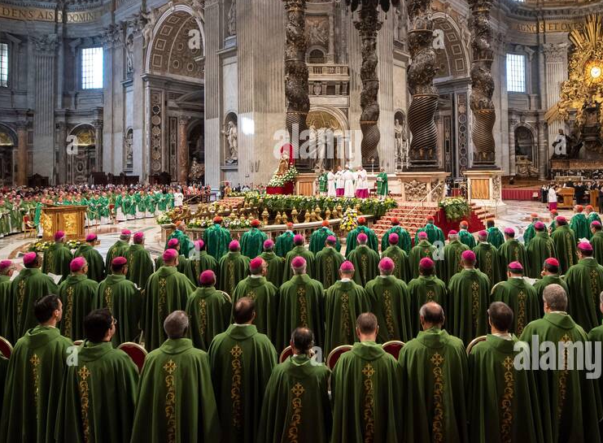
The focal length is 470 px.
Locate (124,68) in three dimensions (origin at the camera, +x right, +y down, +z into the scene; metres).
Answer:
(-10.78, -9.39, 28.46)

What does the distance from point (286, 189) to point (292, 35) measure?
464cm

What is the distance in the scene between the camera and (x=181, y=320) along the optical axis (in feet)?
8.86

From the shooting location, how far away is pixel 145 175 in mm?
26769

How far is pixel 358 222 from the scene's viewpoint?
10598mm

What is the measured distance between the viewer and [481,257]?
617 centimetres

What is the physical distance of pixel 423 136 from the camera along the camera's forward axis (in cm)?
1120

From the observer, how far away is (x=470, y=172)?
13.2 metres

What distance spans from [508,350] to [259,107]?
1941 cm

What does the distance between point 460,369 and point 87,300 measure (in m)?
3.95

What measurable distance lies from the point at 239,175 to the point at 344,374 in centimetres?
1933

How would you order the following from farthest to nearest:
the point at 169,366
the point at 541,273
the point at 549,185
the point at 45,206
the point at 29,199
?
the point at 549,185 > the point at 29,199 > the point at 45,206 > the point at 541,273 > the point at 169,366

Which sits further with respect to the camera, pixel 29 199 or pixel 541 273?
pixel 29 199

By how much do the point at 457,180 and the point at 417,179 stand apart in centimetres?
1790

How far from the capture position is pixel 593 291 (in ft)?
16.5

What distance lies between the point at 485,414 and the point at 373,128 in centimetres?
1192

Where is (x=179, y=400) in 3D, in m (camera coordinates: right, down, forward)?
(-0.64, 0.93, 2.60)

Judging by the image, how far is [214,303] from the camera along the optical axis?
4651 mm

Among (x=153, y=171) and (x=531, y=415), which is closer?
(x=531, y=415)

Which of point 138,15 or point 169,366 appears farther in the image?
point 138,15

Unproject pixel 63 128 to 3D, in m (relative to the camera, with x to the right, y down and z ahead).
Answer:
(-15.84, -6.33, 31.58)

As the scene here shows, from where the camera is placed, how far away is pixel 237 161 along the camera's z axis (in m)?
22.0

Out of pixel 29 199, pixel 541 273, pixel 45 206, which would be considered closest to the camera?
pixel 541 273
